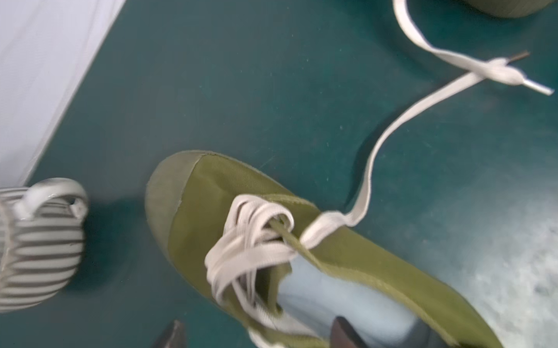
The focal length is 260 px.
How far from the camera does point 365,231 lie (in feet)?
0.699

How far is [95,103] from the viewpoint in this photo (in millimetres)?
273

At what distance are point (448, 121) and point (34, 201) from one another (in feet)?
1.106

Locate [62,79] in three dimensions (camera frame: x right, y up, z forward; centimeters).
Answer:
(-25.1, 10.2, 28.6)

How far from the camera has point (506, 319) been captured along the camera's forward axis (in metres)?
0.188

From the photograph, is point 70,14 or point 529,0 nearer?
point 529,0

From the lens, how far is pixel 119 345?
0.218m

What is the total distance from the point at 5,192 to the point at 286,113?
247mm

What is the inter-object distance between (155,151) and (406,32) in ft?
0.793

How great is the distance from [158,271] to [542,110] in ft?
1.095

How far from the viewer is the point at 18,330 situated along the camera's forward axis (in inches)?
9.20

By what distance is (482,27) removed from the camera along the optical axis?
0.767 ft

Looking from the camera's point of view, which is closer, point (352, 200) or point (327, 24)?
point (352, 200)

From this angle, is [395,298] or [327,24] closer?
[395,298]

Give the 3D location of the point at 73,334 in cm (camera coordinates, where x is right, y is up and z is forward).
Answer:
(-19.9, -14.5, 22.6)

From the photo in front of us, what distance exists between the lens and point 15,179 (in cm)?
27.9

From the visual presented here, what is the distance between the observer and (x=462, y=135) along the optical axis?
0.716 ft

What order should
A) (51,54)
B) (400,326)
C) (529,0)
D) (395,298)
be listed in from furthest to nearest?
(51,54) → (529,0) → (400,326) → (395,298)

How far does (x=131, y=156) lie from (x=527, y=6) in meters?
0.354

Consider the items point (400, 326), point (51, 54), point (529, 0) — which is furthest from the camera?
point (51, 54)

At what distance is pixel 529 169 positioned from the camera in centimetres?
20.6

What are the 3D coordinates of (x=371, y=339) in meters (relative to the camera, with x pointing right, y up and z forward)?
(0.064, -0.108, 0.181)

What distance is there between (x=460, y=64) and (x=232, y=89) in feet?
0.633
